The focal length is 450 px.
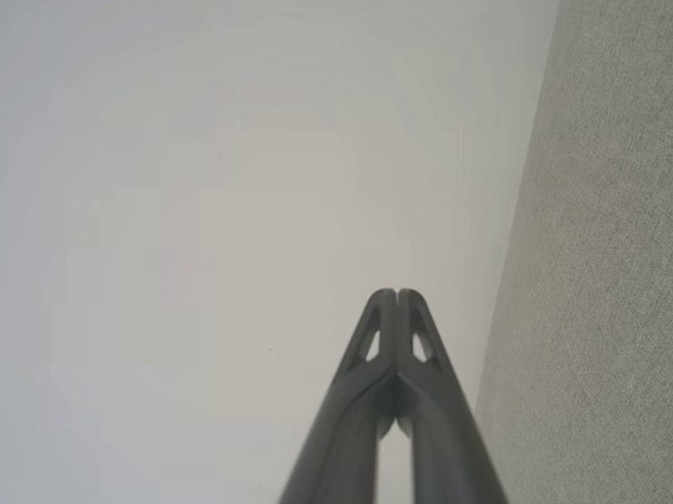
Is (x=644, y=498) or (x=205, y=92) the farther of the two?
(x=205, y=92)

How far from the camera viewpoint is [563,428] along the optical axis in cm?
28.9

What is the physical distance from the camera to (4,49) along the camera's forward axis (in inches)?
18.60

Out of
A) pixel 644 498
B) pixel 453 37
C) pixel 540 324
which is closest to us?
pixel 644 498

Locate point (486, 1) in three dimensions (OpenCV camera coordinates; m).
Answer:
(0.155, -0.260, 0.439)

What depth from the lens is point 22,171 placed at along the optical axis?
530mm

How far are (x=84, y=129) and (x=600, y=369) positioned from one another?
1.737 ft

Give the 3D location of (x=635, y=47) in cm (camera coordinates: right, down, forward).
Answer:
(14.6, -10.0, 19.9)

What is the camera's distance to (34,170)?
0.530m

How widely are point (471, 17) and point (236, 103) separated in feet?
0.869

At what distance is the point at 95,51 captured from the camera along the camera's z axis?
18.50 inches

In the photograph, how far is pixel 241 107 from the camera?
494 millimetres

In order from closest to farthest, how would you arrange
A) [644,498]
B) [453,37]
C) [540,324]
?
[644,498], [540,324], [453,37]

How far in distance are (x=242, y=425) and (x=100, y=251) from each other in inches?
12.96

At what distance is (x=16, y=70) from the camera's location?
48.1 centimetres

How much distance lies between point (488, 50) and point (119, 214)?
45.6cm

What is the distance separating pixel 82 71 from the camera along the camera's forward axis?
1.574ft

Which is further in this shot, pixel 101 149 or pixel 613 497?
pixel 101 149

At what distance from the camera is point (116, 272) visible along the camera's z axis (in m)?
0.591

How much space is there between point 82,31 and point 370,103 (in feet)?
0.965

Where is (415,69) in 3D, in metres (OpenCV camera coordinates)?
(0.085, -0.196, 0.472)

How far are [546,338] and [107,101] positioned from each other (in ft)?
1.576

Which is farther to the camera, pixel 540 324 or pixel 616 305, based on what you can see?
pixel 540 324
